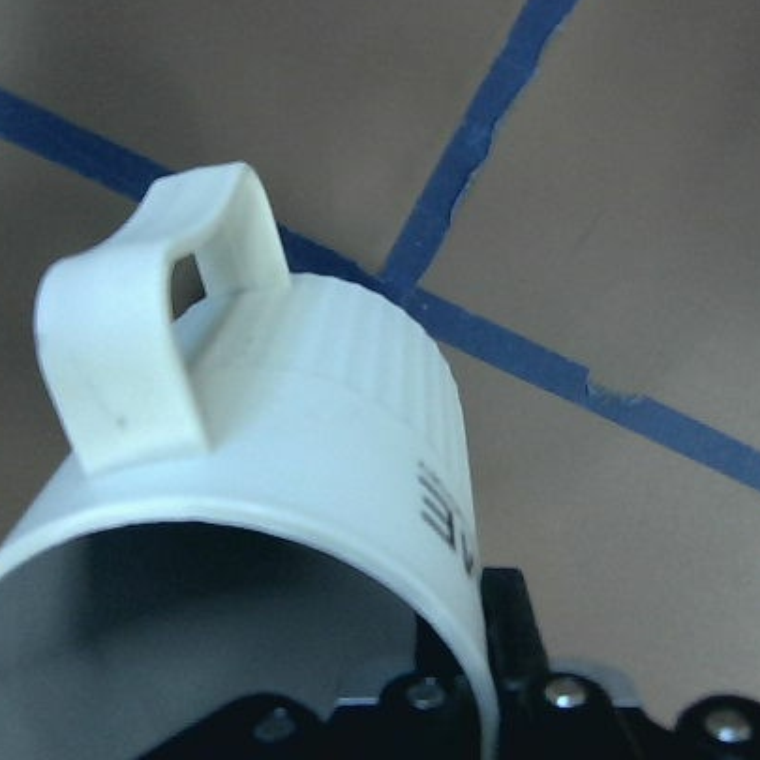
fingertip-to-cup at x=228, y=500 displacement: Left 0.034 meters, up 0.039 meters, back 0.047 meters.
